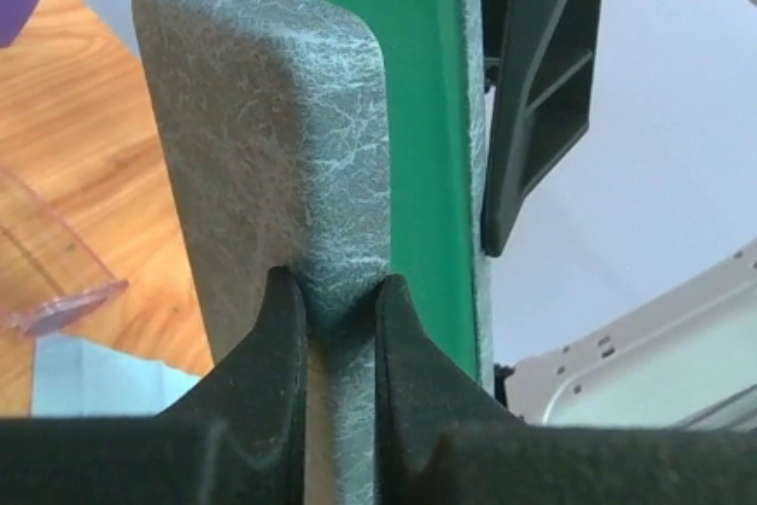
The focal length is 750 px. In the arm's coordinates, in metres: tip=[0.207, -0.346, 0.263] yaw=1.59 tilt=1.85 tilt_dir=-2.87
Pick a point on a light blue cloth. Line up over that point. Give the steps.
Light blue cloth: at (94, 381)
Going straight down, the gripper lands: below the image
Error right in the image ≈ 0.030 m
Error up in the image ≈ 0.197 m
Image right, in the arm's axes = (cos(yaw), sin(yaw)) = (cos(1.59), sin(1.59)) = (-0.019, 1.000)
Image up, in the arm's axes = (-sin(yaw), cos(yaw)) = (-1.000, -0.019)
Move = error right × image right + error up × image up = 0.030 × (-0.019, 1.000) + 0.197 × (-1.000, -0.019) = (-0.198, 0.026) m
Target = tip + move = (0.207, -0.346) + (-0.198, 0.026) = (0.009, -0.320) m
Distance to move = √((-0.198)² + 0.026²) = 0.200 m
Lined up already (within 0.02 m)? 0.200 ≥ 0.02, so no
